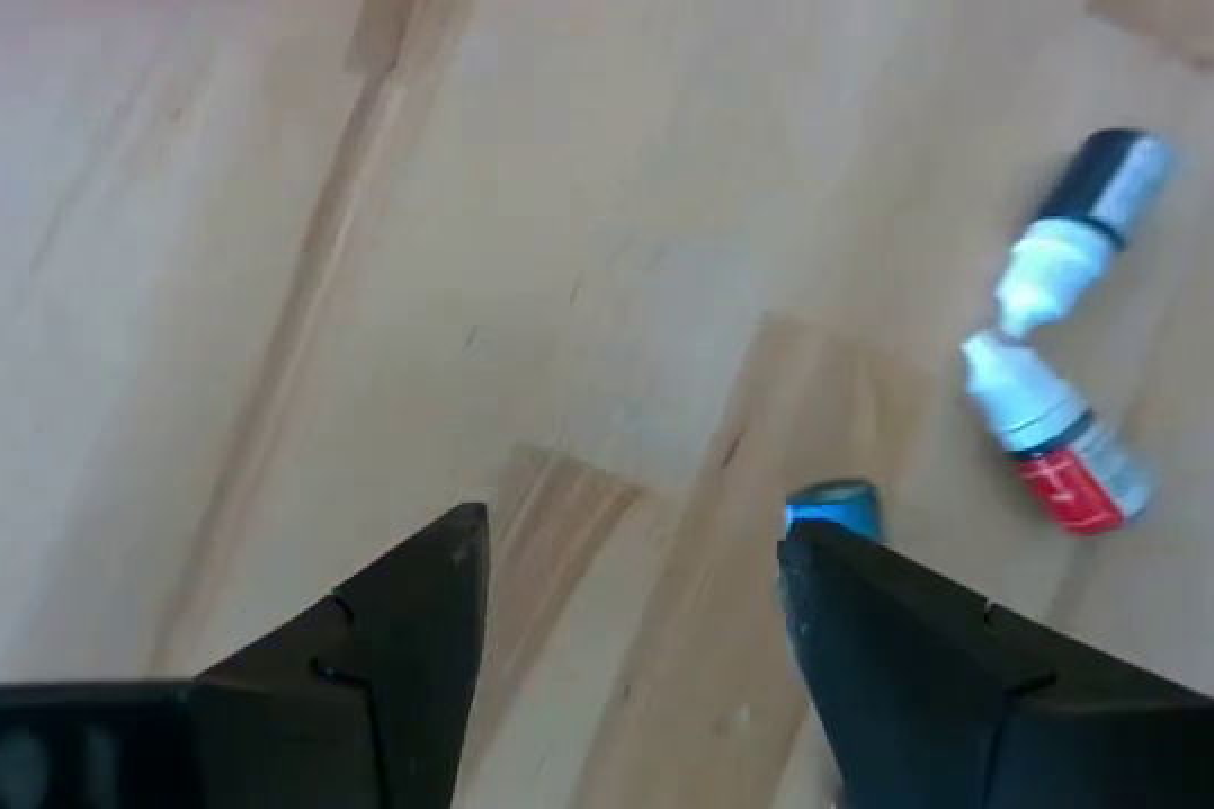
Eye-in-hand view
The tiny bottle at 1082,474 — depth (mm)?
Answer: 151 mm.
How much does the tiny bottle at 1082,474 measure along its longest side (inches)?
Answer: 1.9 in.
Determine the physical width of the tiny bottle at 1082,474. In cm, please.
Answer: 1.8 cm.
